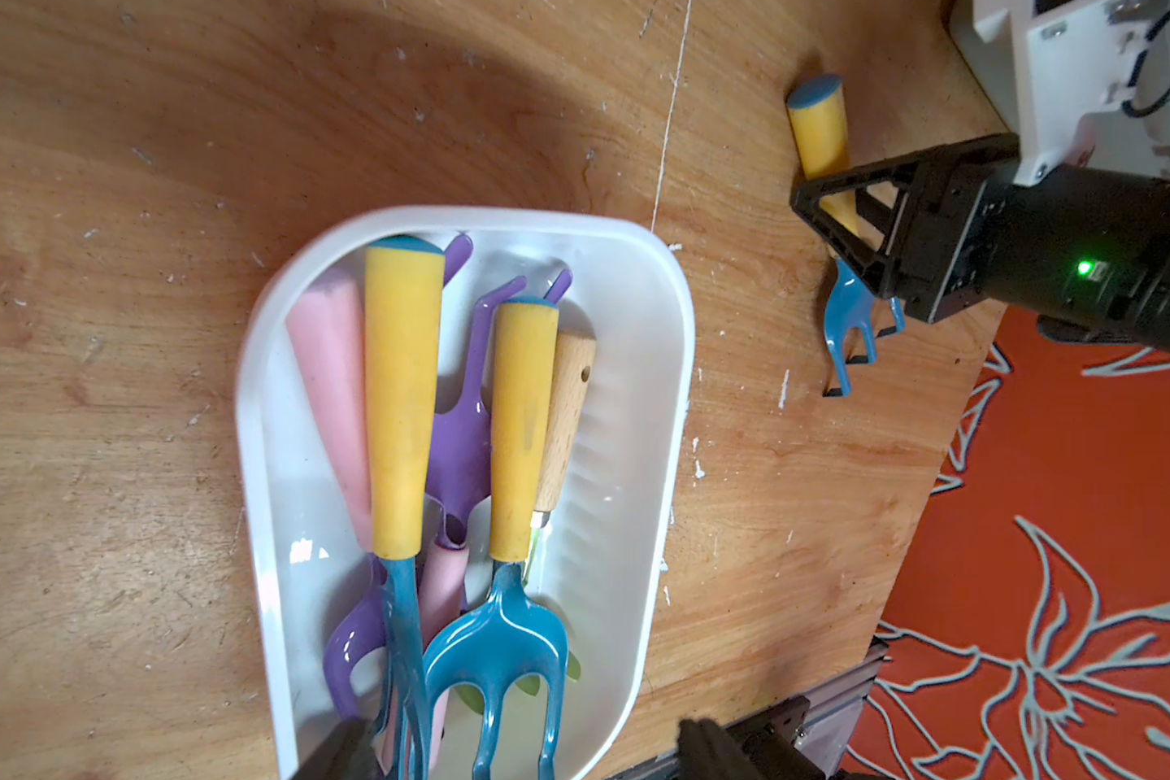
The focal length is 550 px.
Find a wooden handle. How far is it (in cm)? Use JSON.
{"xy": [577, 346], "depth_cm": 23.7}
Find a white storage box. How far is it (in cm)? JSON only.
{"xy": [626, 299], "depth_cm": 22.5}
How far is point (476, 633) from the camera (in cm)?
22.9
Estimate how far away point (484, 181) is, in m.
0.22
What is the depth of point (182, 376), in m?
0.18
